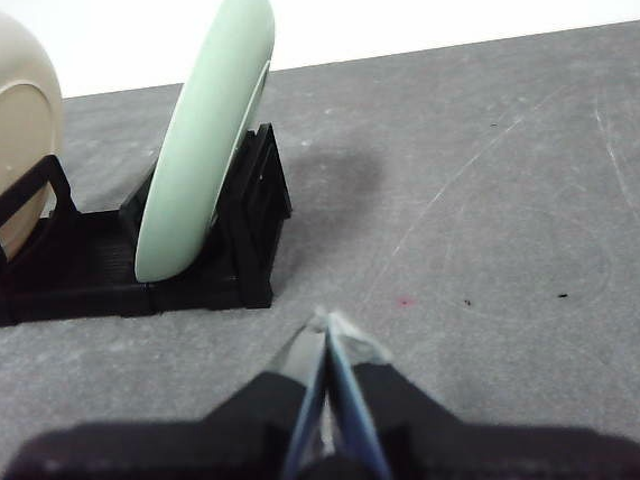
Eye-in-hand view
**Question:** Can you tell how far the surface at (x=634, y=361) is from the camera?
Options: 49.2 cm | 24.7 cm
**Answer:** 24.7 cm

**Question:** Would you say the surface at (x=393, y=181) sits under 20 cm away from the camera?
Options: Yes | No
**Answer:** No

**Question:** Tell which is farther away: the surface at (x=117, y=138) or the surface at (x=445, y=351).
Options: the surface at (x=445, y=351) | the surface at (x=117, y=138)
**Answer:** the surface at (x=117, y=138)

**Question:** If you stretched a string from the surface at (x=634, y=361) straight to the surface at (x=360, y=182), how long would it be?
Options: 25.0 cm | 11.8 cm | 5.6 cm
**Answer:** 25.0 cm

**Question:** Depth of the surface at (x=57, y=144) from the viewer?
Options: 41.1 cm | 72.8 cm
**Answer:** 41.1 cm

**Question:** Which is at less depth: the surface at (x=260, y=404) or the surface at (x=360, y=182)?
Options: the surface at (x=260, y=404) | the surface at (x=360, y=182)
**Answer:** the surface at (x=260, y=404)

